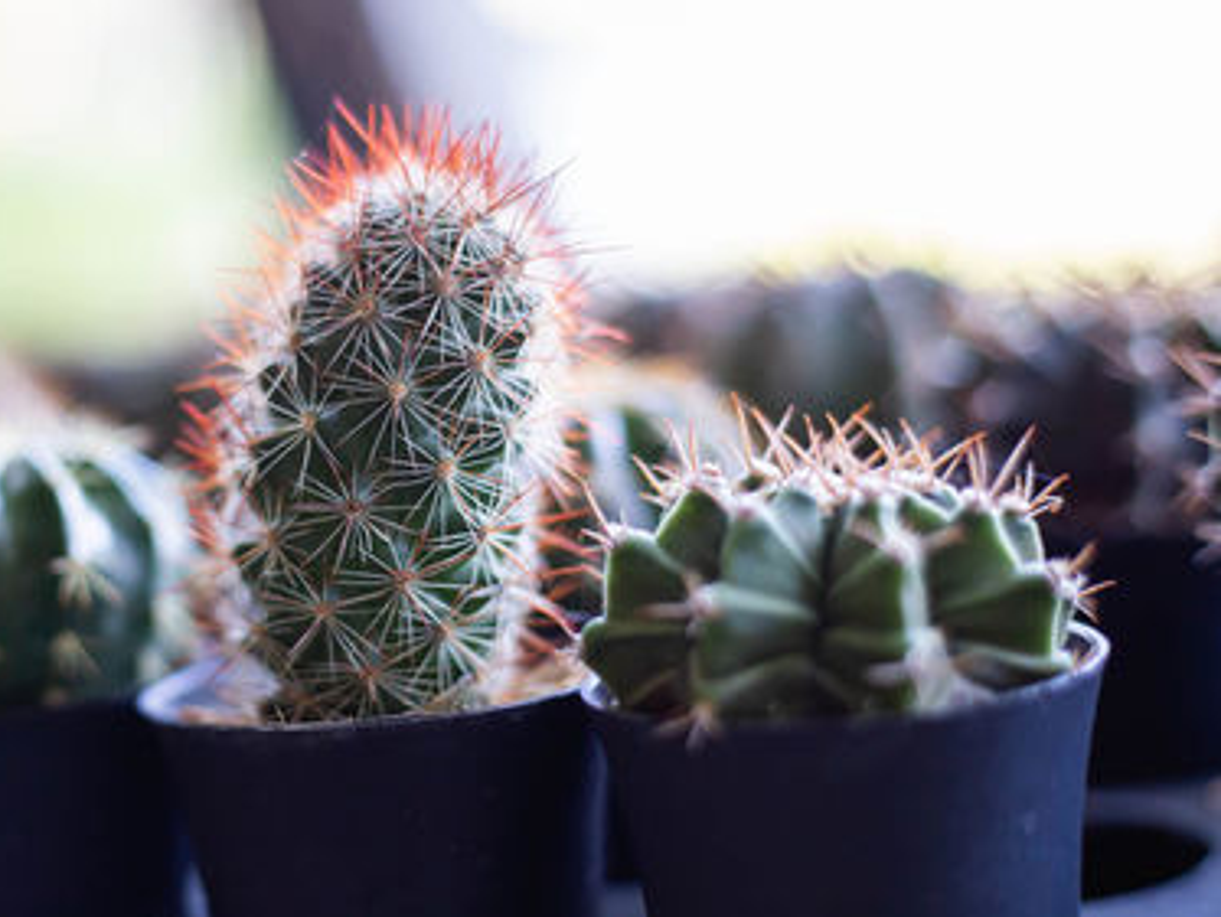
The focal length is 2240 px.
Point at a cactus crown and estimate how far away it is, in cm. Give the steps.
Location: (393, 425)
Edges: (347, 713), (439, 119)
Apparent span = √((439 − 347)² + (713 − 119)²) = 601 px
Physical span ≈ 7.4 cm
Distance = focal length × physical span ÷ apparent span = 2240 × 7.4 ÷ 601 = 27.6 cm
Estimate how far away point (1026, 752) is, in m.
0.240
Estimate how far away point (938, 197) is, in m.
0.415
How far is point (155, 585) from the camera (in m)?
0.323
